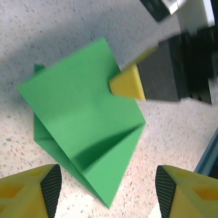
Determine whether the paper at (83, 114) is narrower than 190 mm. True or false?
true
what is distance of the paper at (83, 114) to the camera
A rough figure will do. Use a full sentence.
In this image, the depth of the paper at (83, 114) is roughly 182 mm.
